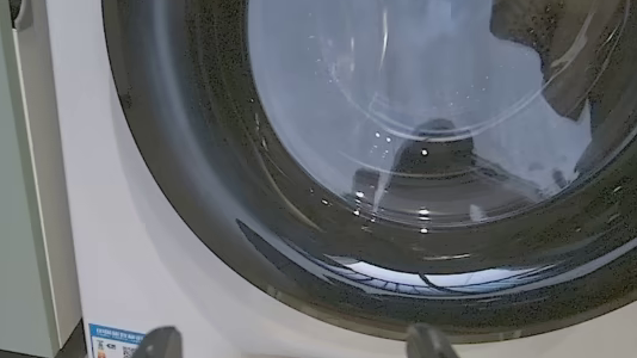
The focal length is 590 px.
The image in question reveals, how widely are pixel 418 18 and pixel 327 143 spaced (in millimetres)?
119

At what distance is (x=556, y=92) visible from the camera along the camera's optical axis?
44.9 centimetres

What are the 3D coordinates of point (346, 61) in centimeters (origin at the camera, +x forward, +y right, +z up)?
(46.9, 2.1, 8.9)

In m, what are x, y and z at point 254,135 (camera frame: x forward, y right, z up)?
(0.481, -0.052, 0.034)

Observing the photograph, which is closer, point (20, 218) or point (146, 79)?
point (146, 79)

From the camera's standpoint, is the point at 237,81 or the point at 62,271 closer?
the point at 237,81

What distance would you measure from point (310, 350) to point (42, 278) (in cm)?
28.6

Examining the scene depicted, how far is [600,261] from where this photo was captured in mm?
455

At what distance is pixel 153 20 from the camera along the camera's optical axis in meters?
0.417

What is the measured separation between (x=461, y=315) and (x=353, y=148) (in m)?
0.168

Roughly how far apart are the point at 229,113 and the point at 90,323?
29.9 cm

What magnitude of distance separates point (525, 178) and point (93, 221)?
1.257 feet

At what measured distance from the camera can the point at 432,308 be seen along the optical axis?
0.492 meters

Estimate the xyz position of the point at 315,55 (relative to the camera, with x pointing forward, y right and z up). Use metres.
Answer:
(0.468, -0.003, 0.094)

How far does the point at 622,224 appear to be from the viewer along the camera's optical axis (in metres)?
0.446

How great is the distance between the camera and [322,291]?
0.498m

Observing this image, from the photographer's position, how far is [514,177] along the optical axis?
483mm

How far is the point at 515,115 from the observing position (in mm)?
466

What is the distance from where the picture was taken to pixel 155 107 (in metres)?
0.442

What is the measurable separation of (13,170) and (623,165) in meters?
0.506

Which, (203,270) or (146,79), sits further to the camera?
(203,270)
